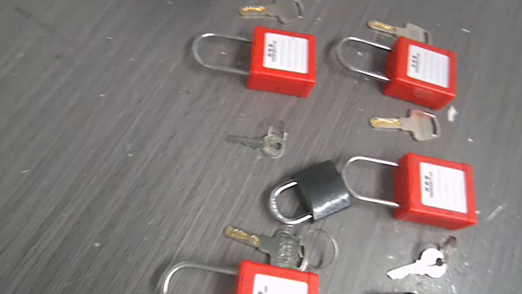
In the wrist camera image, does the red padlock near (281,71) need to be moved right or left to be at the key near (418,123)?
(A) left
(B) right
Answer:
B
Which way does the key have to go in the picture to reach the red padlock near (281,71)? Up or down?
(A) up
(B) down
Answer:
A
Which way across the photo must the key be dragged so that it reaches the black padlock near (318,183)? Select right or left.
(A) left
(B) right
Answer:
A
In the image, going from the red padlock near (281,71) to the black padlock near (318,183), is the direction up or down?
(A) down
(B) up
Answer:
A
